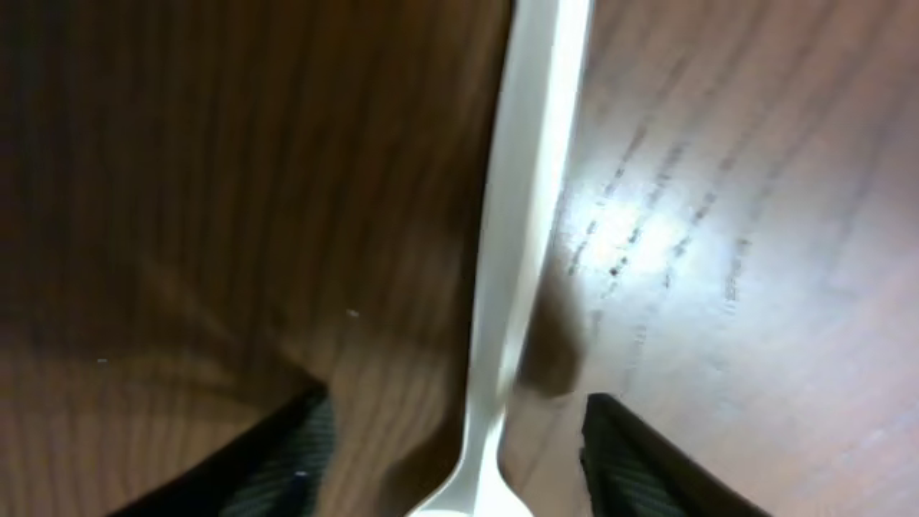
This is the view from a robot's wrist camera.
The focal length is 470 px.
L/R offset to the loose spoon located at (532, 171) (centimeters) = right by 1.2
